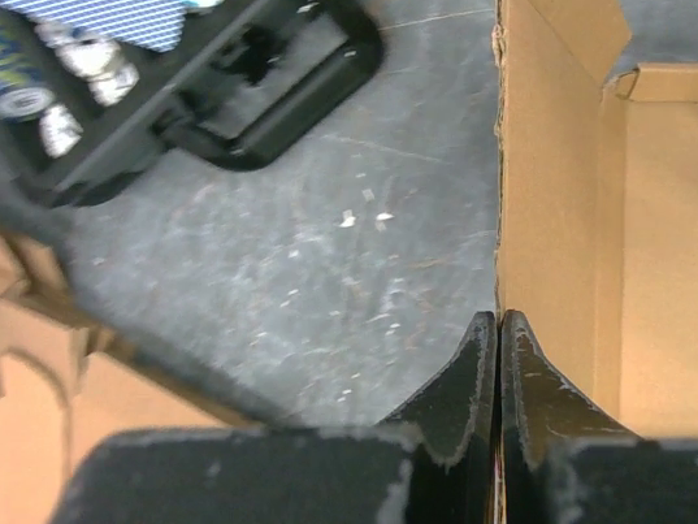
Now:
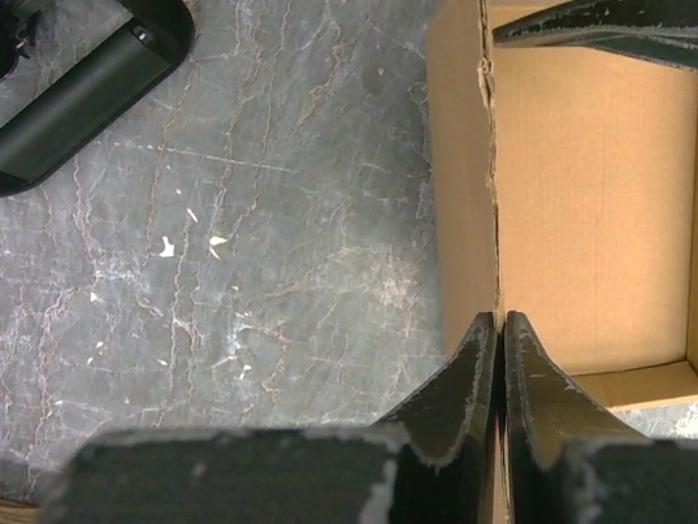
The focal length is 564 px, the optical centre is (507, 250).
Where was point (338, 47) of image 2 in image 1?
[490, 62]
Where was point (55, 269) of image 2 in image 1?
[273, 230]
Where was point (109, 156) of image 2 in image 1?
[318, 145]
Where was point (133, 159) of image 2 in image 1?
[333, 148]
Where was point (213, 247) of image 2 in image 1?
[381, 222]
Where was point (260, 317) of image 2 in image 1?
[409, 284]
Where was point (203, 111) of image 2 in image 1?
[385, 113]
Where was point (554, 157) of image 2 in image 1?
[671, 159]
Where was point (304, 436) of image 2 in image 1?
on the gripper
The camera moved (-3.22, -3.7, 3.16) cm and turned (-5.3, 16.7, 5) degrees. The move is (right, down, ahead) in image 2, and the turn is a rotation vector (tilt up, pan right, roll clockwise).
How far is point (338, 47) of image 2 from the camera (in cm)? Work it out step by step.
In image 1: (490, 62)
Lens distortion: small
With the camera's turn undone = (490, 62) rotated by (5.3, -16.7, -5) degrees = (294, -1)
Disparity in y = -1 - 47 = -48 px
Pixels from centre = -1 - 250 = -251 px
Depth = (focal length * move down - pixels from centre * move ahead) / disparity = (564 * (-3.7) - (-251) * 3.16) / (-48) = (-2086.8 - (-793.16)) / (-48) = -1293.64 / (-48) = 27.0 cm
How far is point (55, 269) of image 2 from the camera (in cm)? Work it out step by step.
In image 1: (273, 230)
Lens distortion: too large to triangulate
Depth: about 28.3 cm
